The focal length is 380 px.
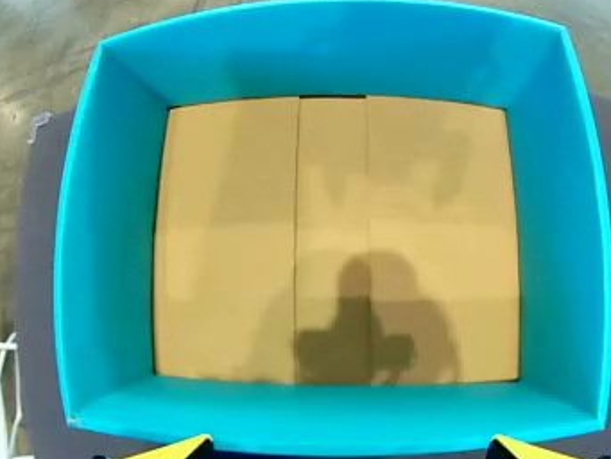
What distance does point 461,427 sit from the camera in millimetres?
192

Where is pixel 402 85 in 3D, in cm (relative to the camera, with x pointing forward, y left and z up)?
(33.9, -8.7, 14.2)

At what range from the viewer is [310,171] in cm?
35.5

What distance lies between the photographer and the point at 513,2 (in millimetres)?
1242

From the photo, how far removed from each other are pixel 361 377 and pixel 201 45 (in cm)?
32.1

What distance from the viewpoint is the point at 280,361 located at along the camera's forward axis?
0.328 metres

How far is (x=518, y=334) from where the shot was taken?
1.001 ft

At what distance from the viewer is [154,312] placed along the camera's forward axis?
1.152 feet

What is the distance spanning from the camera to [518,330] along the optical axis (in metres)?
0.306

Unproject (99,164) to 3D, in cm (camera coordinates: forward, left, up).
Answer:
(27.4, 16.7, 5.9)

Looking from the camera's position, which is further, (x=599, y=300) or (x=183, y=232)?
(x=183, y=232)

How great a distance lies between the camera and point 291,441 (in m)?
0.190

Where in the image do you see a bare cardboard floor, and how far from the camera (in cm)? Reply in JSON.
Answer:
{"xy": [339, 237], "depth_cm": 34.1}

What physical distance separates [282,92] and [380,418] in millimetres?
307

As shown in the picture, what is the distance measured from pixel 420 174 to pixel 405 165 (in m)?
0.016

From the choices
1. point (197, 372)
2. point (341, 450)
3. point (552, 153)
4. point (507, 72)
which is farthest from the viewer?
point (197, 372)

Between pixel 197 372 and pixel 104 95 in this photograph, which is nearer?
pixel 104 95

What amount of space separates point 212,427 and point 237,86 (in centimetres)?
30.2
